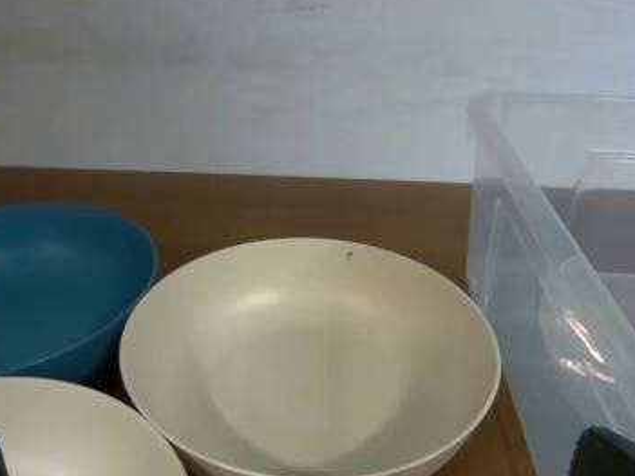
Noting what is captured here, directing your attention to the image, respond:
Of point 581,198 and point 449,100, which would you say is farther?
point 449,100

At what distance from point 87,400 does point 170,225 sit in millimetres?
277

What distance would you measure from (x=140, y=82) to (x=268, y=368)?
36.2 centimetres

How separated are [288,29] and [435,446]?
0.417 metres

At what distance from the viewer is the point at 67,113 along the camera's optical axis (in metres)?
0.606

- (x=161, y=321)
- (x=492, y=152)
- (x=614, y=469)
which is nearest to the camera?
(x=614, y=469)

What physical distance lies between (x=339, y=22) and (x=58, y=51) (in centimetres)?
27.8

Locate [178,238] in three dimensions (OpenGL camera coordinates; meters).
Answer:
(-0.121, 0.000, -0.504)

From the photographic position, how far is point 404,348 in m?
0.366

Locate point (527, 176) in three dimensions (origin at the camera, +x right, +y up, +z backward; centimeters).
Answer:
(8.4, 2.5, -24.1)

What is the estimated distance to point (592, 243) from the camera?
423 millimetres

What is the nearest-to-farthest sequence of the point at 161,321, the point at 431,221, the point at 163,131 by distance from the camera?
the point at 161,321, the point at 431,221, the point at 163,131

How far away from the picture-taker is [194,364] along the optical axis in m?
0.344

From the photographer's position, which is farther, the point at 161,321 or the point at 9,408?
the point at 161,321

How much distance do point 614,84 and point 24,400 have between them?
22.32 inches

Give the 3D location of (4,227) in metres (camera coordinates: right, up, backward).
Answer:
(-0.240, 0.008, -0.441)

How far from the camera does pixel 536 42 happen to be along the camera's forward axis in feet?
1.832

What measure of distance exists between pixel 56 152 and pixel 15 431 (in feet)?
1.407

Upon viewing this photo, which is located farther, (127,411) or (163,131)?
(163,131)

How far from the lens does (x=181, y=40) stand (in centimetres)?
56.8

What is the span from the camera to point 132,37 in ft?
1.862

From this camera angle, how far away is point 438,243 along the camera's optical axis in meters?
0.509

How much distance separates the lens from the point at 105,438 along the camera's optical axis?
0.835ft
